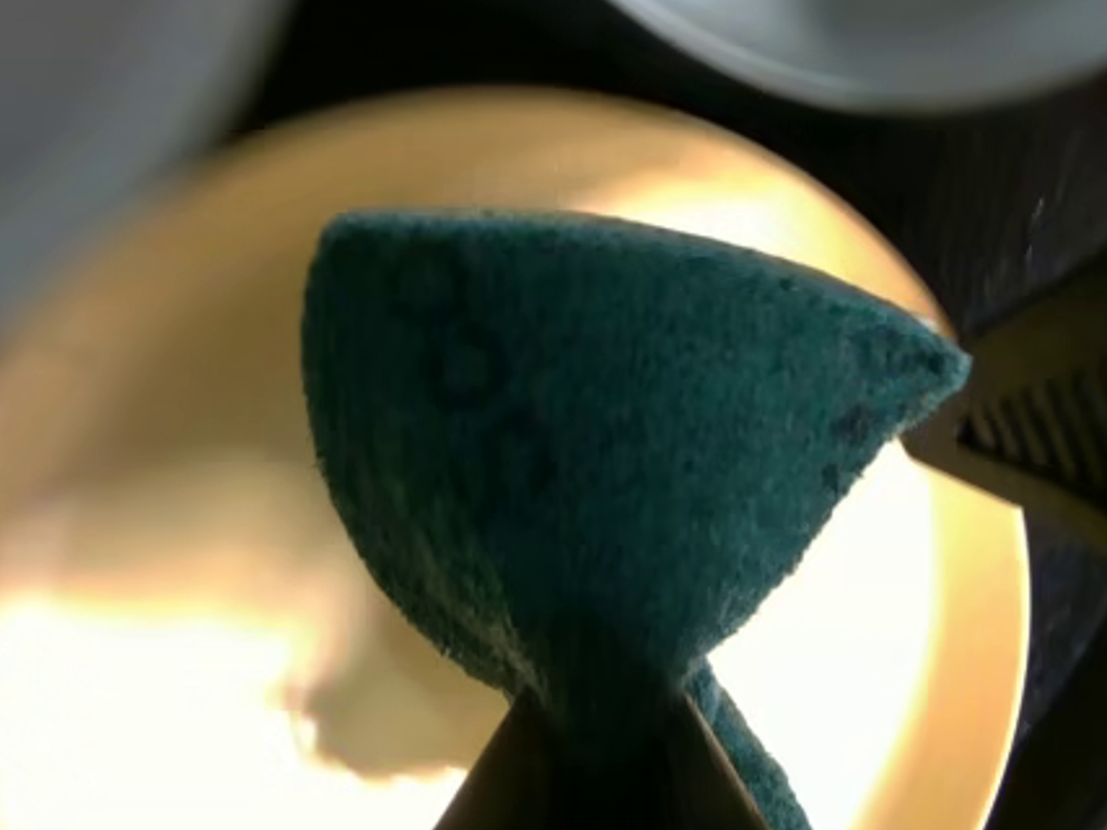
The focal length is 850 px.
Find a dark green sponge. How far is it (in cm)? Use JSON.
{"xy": [597, 457], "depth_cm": 7.8}
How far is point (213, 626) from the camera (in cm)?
13.2
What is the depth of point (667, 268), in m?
0.08
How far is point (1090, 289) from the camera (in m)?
0.11
